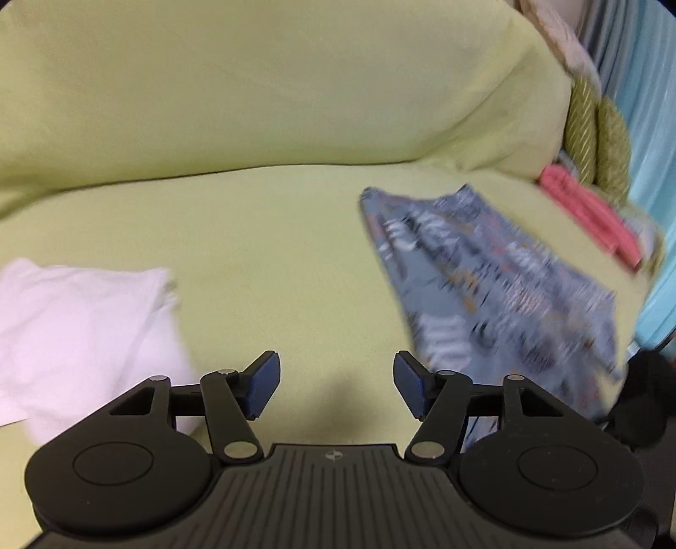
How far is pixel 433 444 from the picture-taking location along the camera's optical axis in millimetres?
62

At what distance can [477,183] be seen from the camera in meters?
0.680

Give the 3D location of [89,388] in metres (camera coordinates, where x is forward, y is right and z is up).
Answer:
(0.158, -0.167, -0.068)

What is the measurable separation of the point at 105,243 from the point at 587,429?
0.417 metres

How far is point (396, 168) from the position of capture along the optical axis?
1.980 feet

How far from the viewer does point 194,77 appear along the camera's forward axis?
329 mm

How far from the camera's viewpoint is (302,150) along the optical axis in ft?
1.559

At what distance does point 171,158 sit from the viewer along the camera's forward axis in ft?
1.295

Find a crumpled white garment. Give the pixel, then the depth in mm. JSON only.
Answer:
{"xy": [85, 330], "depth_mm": 183}

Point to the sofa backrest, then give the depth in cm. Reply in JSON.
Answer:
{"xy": [275, 93], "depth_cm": 39.1}

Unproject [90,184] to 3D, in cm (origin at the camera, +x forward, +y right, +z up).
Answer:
(35.9, -37.7, 15.6)

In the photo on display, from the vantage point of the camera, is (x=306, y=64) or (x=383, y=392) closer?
(x=383, y=392)

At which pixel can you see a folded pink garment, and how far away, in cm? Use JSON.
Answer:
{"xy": [592, 211], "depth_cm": 70.3}

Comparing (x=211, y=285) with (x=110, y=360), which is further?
(x=211, y=285)

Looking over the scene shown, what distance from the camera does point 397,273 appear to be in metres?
0.324

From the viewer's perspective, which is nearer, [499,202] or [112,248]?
[112,248]

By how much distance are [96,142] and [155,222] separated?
0.173 metres

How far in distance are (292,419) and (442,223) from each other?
33.1 centimetres

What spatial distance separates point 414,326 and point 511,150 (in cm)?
67.9

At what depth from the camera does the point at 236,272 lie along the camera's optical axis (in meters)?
0.297
